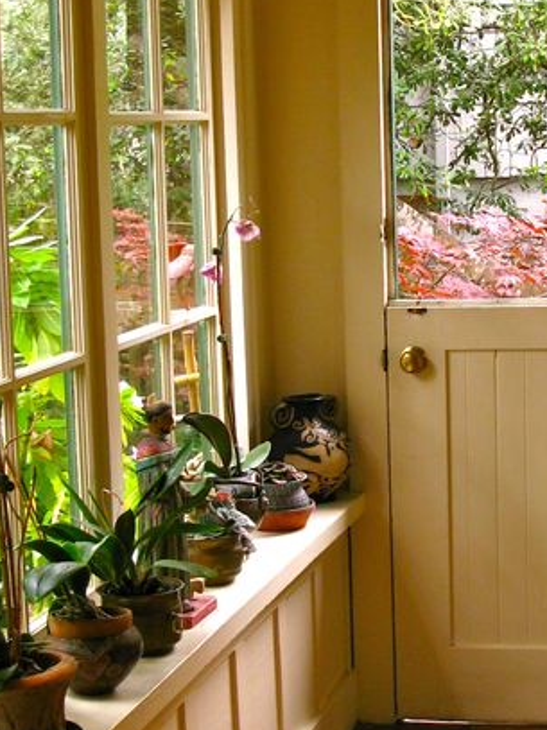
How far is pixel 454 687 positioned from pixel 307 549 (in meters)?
0.91

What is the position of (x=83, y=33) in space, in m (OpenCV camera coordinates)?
(-0.38, -0.66, 3.54)

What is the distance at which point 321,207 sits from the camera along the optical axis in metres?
4.91

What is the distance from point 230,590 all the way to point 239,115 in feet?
4.58

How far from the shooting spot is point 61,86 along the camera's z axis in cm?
351

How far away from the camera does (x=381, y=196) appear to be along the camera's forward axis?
486cm

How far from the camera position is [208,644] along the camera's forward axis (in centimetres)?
355

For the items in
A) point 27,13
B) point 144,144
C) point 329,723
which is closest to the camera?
point 27,13

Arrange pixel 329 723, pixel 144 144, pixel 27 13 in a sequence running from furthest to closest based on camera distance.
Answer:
pixel 329 723, pixel 144 144, pixel 27 13

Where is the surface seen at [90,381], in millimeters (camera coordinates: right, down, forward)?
(-366, 32, 3570)

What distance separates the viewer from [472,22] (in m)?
4.82

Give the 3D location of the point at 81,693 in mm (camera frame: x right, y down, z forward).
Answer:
(-341, 584, 3170)

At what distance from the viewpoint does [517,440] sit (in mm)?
4870

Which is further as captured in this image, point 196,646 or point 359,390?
point 359,390

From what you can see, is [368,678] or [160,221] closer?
[160,221]

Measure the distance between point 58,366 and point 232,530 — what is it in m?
0.69

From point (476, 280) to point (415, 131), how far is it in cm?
45

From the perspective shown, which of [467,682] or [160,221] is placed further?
[467,682]

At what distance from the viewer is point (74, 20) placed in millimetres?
3528

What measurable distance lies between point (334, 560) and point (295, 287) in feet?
2.52

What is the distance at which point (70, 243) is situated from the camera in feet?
11.6

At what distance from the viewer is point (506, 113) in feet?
15.8

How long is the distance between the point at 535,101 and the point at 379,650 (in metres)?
1.60
